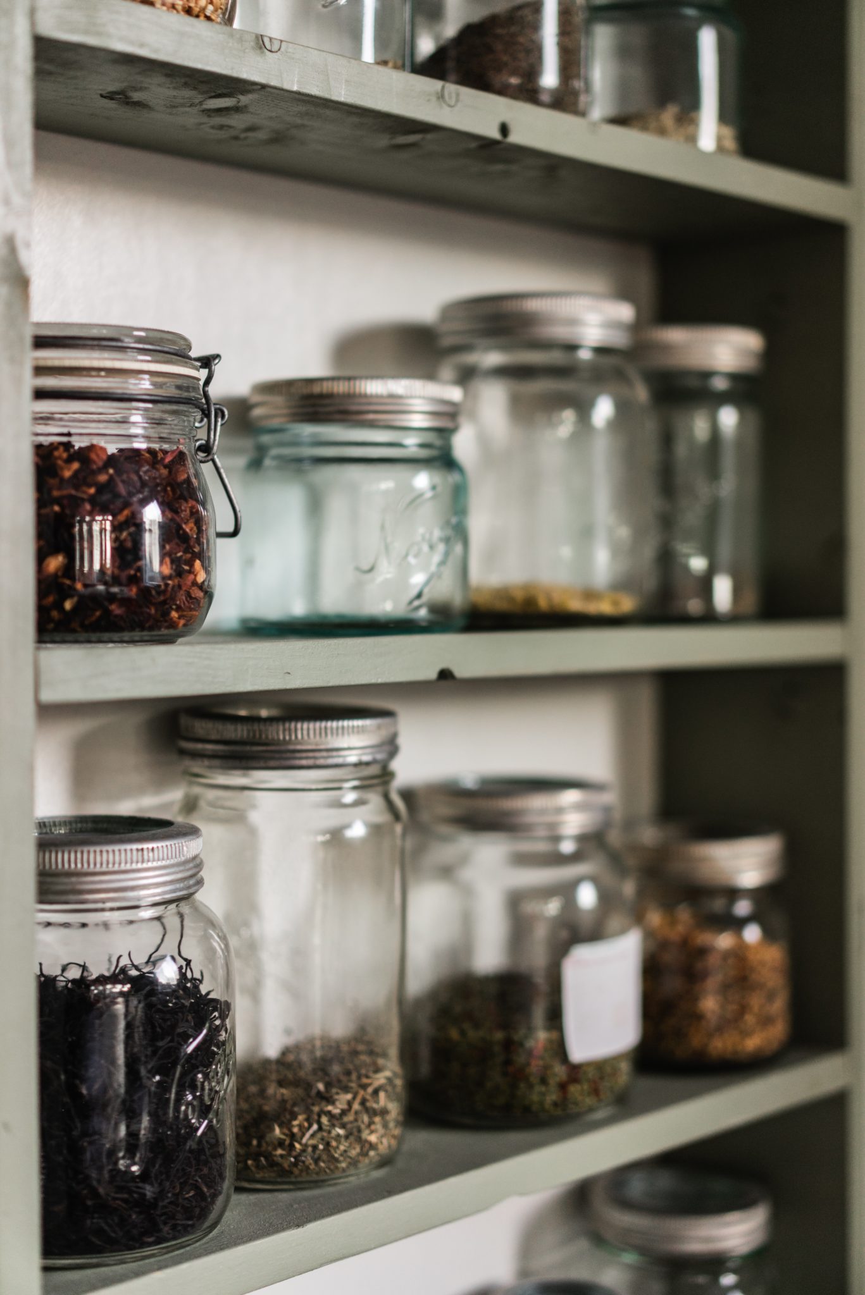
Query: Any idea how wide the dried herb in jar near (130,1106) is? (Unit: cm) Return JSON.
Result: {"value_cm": 6.5}
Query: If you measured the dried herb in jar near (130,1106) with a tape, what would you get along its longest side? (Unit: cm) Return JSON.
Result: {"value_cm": 9.9}
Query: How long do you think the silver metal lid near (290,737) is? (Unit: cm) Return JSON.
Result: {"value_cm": 8.2}
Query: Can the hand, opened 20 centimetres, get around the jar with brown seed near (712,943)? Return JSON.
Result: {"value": true}
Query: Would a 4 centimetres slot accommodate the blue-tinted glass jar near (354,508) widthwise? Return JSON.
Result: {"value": false}
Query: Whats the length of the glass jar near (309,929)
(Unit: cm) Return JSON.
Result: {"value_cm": 18.6}
